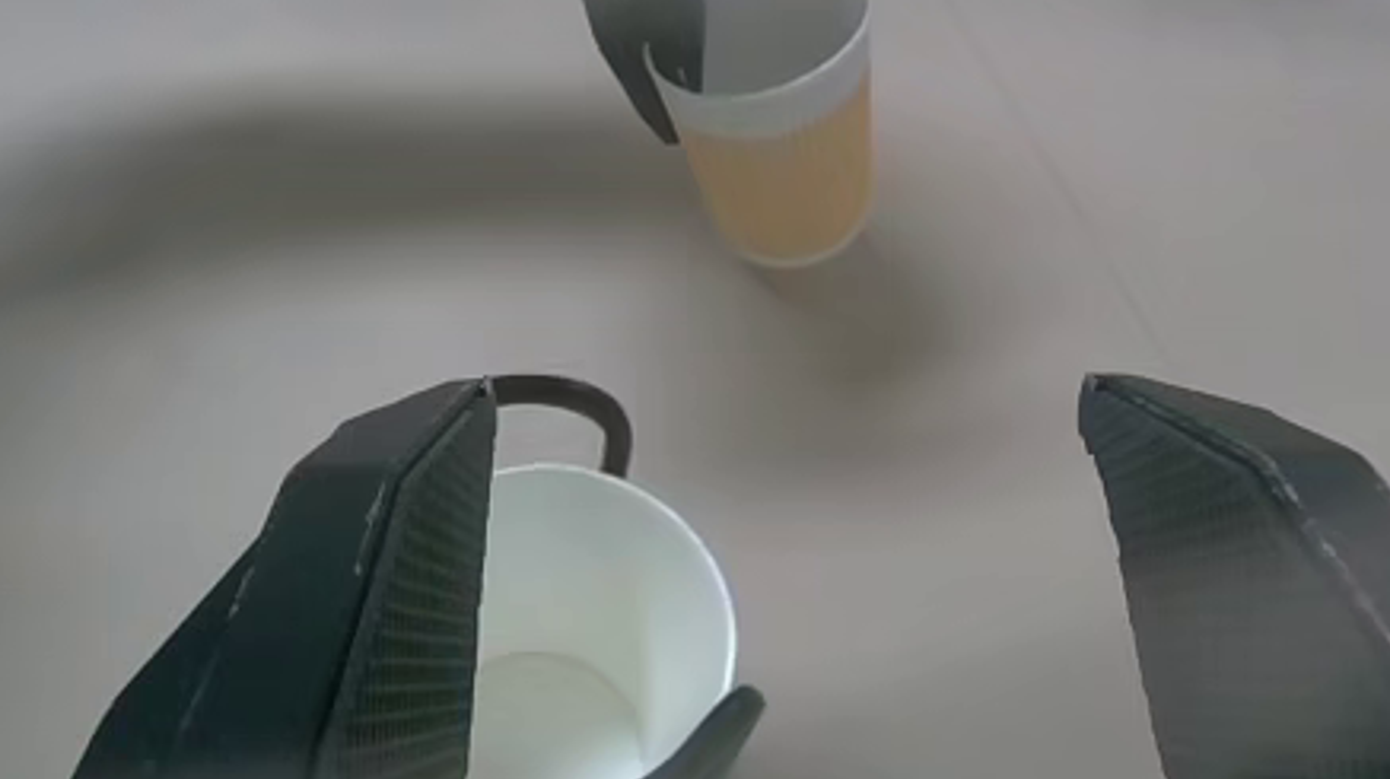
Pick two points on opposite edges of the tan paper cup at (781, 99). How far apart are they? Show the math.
True span ≈ 6.0 cm
Edges: (666, 103), (870, 97)
Apparent span = √((870 - 666)² + (103 - 97)²) = 204 px
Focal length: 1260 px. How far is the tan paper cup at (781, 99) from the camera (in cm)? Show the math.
Distance = focal length · true span / apparent span = 1260 · 6.0 / 204 = 37.1 cm
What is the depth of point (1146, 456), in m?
0.091
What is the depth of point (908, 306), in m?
0.419
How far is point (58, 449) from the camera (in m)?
0.360
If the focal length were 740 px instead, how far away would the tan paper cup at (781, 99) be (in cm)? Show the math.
Distance = focal length · true span / apparent span = 740 · 6.0 / 204 = 21.8 cm
